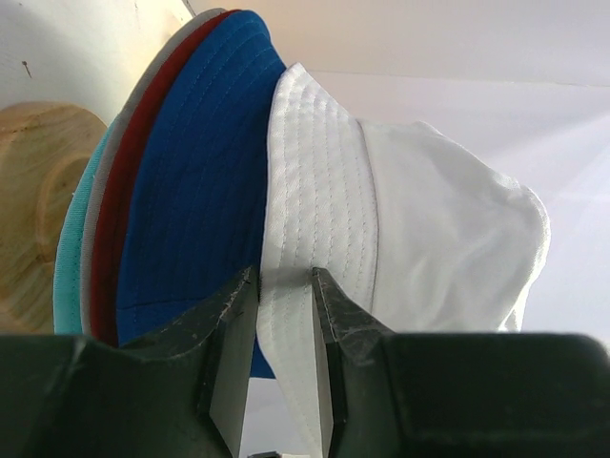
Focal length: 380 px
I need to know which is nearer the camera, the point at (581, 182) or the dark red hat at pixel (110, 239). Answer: The dark red hat at pixel (110, 239) is closer to the camera.
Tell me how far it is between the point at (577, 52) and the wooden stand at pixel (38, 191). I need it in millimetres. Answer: Roughly 916mm.
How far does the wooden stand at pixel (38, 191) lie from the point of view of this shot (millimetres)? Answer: I'd estimate 214mm.
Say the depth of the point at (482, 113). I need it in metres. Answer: About 0.835m from the camera.
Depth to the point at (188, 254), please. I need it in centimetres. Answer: 15.5cm from the camera.
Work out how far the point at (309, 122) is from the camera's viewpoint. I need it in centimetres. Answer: The camera is 17.8cm from the point at (309, 122).
